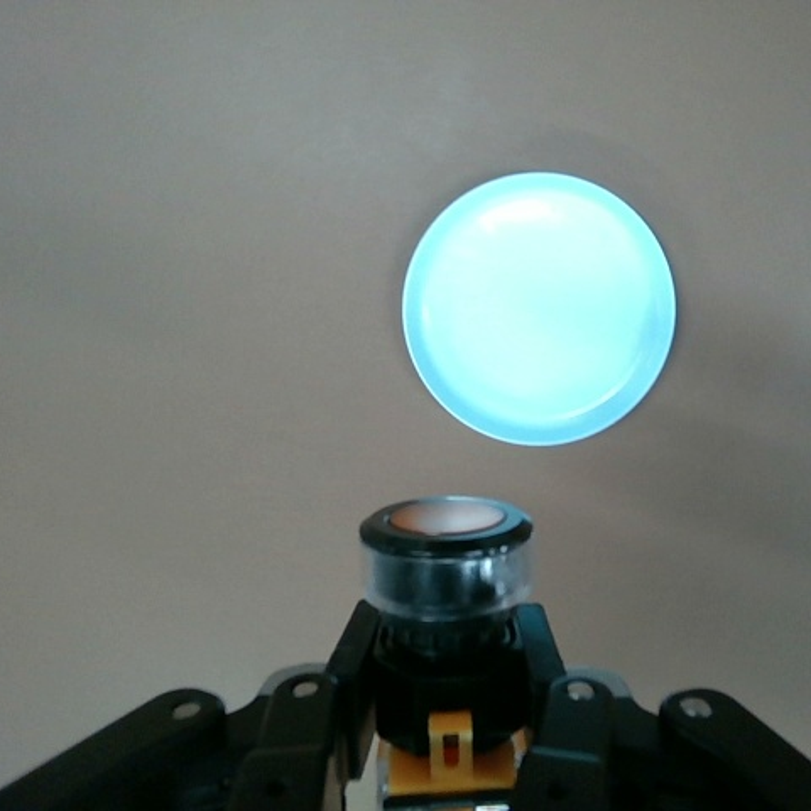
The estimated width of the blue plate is 18.7 cm.
